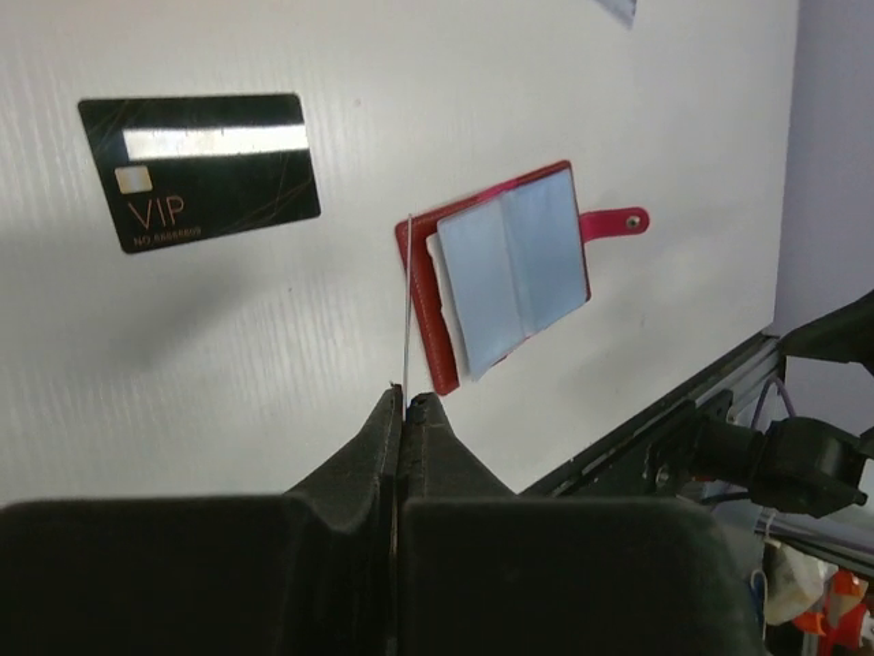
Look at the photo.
> If the camera were level and pointing due south, would the black plastic card lettered VIP be toward the west or east? Format: JSON
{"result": "east"}
> With the gripper at the image centre, which of its sides is more likely to bump the black plastic card lettered VIP, right or left? Format: JSON
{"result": "left"}
